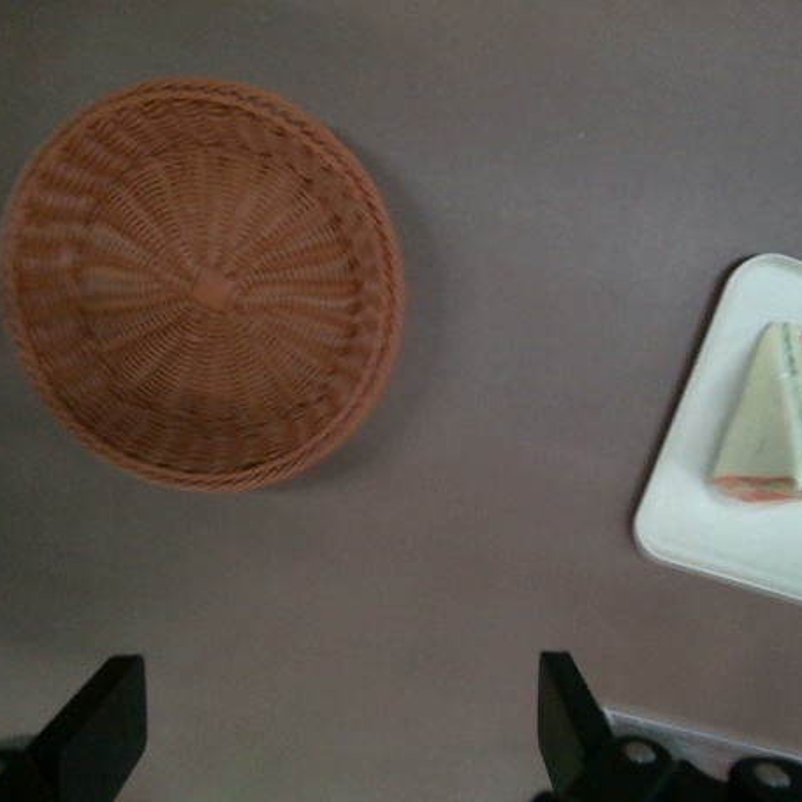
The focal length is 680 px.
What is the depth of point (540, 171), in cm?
52.4
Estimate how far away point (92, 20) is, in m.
0.50
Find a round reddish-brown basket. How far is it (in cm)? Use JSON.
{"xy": [199, 261], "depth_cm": 51.9}
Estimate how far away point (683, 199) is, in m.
0.53
